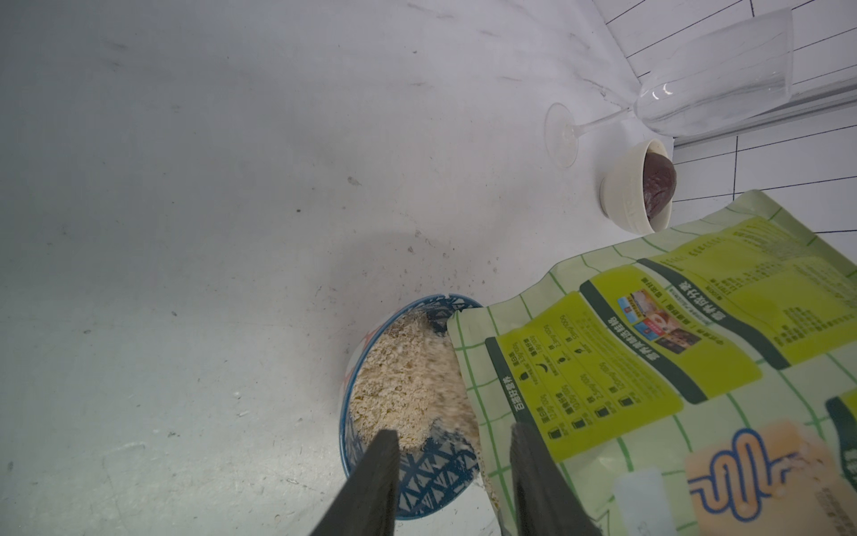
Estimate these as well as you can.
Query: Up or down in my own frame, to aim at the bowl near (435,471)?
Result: Shift down, then it points at the bowl near (435,471).
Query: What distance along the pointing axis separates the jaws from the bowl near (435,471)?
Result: That'd be 53 millimetres.
